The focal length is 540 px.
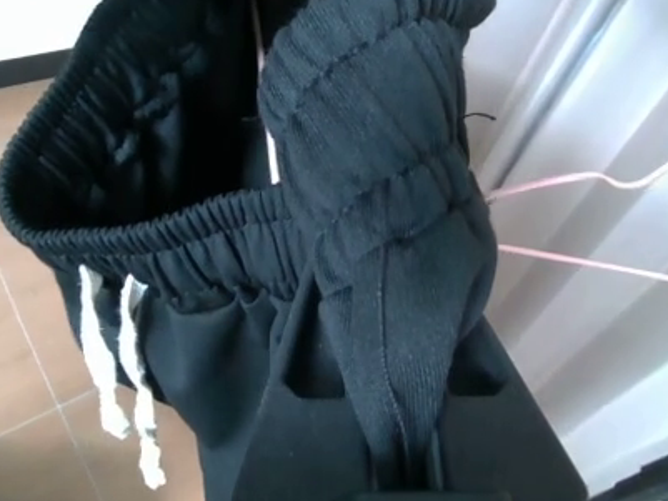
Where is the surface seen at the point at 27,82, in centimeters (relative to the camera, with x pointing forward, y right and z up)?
(163.2, -94.2, 51.8)

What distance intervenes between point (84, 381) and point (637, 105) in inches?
46.16

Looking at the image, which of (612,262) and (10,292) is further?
(10,292)

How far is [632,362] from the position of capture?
923 mm

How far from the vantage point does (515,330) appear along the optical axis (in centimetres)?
111.4

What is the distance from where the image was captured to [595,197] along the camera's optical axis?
2.811ft

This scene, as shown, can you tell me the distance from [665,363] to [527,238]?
0.306 m

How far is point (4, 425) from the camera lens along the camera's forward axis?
3.489 feet

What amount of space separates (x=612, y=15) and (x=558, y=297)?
1.608 ft

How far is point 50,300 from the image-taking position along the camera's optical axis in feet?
4.093

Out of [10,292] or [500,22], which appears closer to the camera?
[500,22]

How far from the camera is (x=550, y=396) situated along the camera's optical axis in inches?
43.83

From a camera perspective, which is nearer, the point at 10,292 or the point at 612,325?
the point at 612,325

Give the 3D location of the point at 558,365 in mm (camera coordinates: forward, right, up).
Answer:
(1086, 459, -234)

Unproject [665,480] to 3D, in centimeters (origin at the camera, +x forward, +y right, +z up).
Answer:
(43.1, 27.1, -18.8)

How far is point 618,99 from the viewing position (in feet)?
2.502

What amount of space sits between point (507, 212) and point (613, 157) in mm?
234

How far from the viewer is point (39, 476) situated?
3.398 ft

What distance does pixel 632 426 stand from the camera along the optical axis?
968 millimetres

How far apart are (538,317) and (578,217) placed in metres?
0.241

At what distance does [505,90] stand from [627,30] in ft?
0.727
